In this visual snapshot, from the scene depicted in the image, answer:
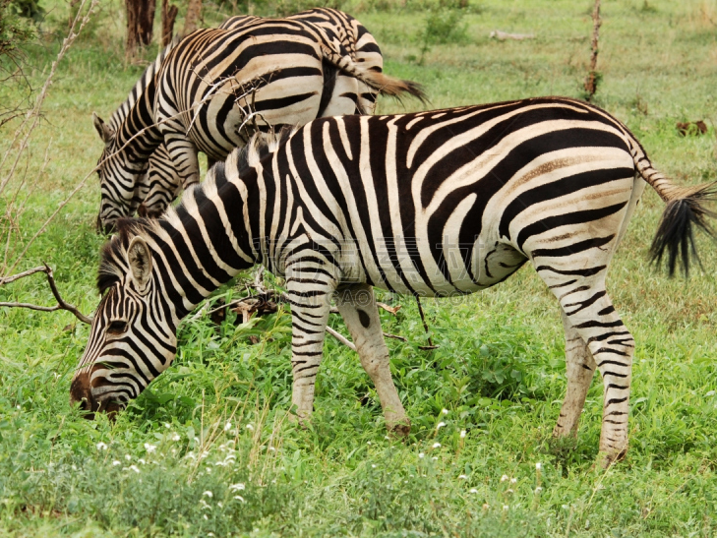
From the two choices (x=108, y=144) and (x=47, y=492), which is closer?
(x=47, y=492)

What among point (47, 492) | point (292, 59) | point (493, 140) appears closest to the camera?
point (47, 492)

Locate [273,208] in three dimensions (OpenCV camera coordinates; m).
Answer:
(-0.53, -0.38, 10.51)

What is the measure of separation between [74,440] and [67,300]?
550 cm

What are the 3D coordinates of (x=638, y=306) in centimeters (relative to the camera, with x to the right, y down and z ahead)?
(261, 35, 1550)

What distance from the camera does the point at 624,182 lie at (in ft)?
31.2

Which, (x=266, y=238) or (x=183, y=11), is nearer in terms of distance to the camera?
(x=266, y=238)

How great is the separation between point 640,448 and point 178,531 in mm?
4761

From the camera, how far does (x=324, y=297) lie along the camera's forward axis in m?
10.5

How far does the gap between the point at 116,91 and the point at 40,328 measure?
1915cm

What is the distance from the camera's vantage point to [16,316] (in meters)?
13.6

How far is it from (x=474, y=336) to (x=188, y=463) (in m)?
5.31

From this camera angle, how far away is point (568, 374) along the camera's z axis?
428 inches

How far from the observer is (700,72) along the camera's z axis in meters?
37.3

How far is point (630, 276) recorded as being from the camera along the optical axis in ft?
54.8

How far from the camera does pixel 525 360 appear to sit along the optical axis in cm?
1270

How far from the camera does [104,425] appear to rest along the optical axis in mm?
9568

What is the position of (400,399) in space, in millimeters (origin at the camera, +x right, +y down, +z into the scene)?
(305, 942, 11988)

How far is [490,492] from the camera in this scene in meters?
8.61

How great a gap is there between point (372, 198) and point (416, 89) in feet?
13.0

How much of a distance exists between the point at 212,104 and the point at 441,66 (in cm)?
2407

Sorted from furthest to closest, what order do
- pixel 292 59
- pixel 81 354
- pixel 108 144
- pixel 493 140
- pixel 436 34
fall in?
pixel 436 34
pixel 108 144
pixel 292 59
pixel 81 354
pixel 493 140

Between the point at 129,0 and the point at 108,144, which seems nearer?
the point at 108,144
